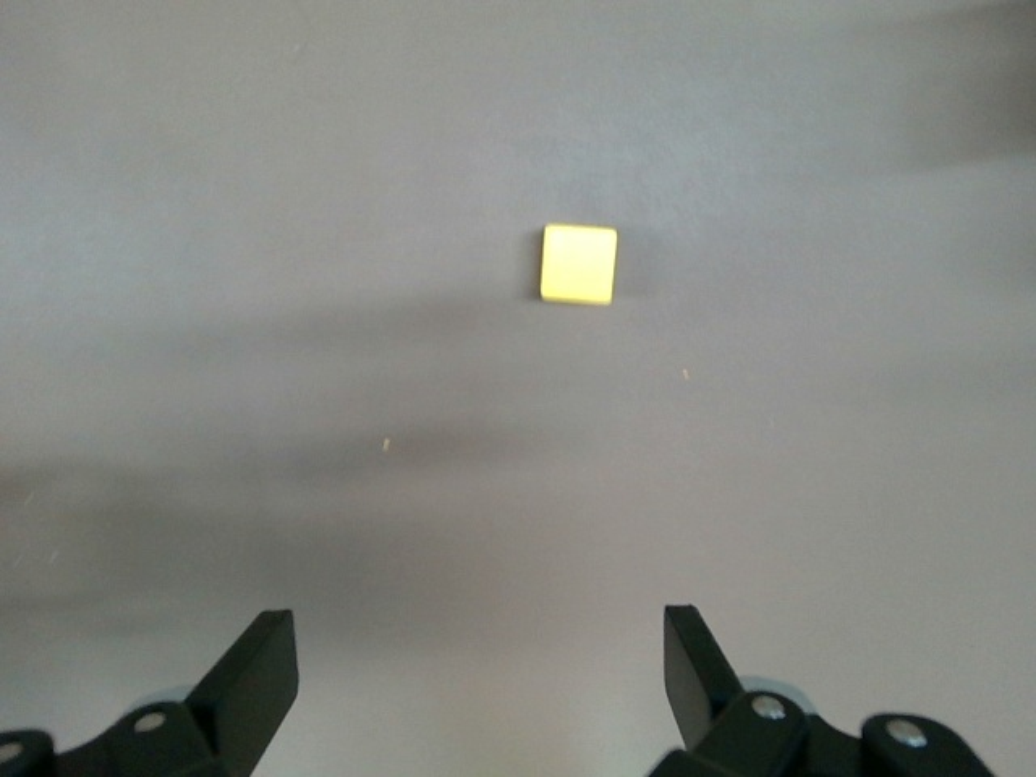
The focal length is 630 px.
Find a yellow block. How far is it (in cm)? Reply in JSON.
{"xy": [578, 264], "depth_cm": 44.2}
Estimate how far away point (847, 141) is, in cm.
45.1
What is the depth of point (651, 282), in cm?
47.8
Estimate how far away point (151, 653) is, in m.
0.561
